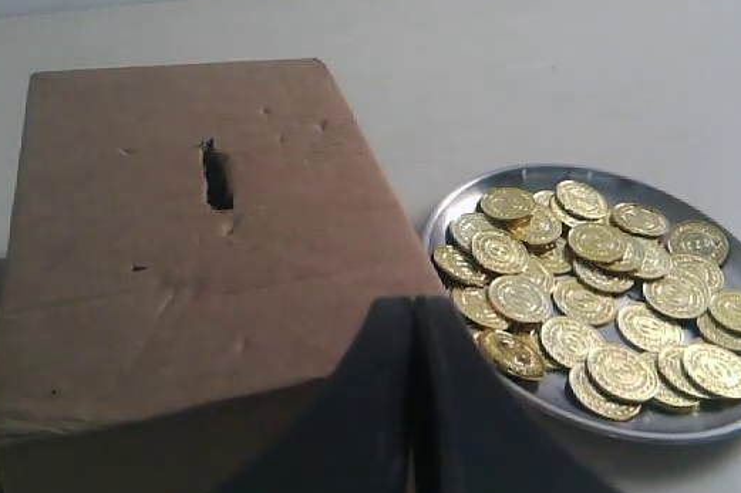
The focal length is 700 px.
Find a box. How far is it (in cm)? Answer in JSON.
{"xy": [211, 229], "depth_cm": 24.5}
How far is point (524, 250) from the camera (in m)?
0.406
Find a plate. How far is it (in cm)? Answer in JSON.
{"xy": [653, 426], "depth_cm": 32.1}
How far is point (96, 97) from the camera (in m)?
0.305
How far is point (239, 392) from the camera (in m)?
0.193
